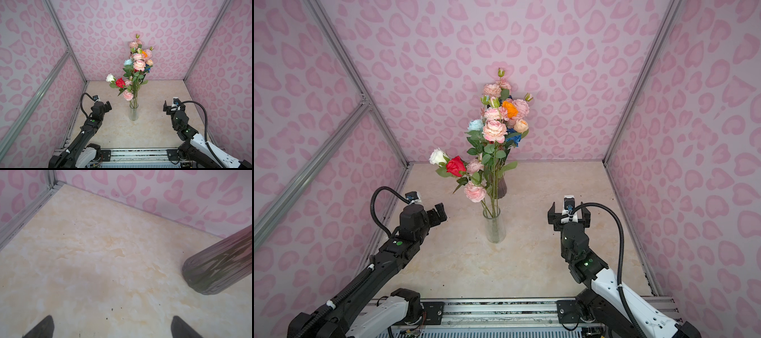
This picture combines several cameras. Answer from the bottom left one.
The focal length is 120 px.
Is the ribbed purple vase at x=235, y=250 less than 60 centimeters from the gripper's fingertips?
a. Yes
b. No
a.

